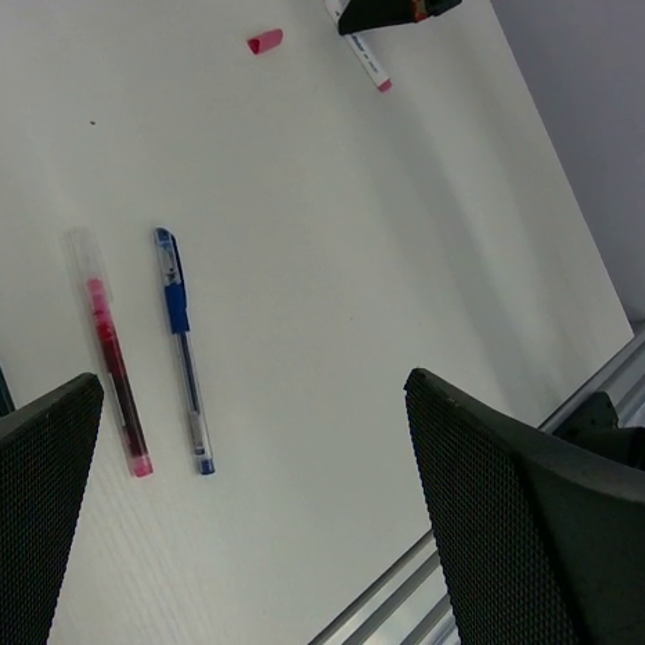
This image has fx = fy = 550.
- If a right-to-left scan line sweeps across the photo, does it pass the gripper after or before the red pen near (86, 253)?
a: before b: after
- a
- Suppose the red pen near (86, 253) gets flicked horizontally so it leaves the picture as soon as possible. Does it go right or left?
a: right b: left
- b
- Cutting the print down the middle and keeping only the left piece, would you still have most of the blue pen near (169, 256)?
a: yes b: no
- a
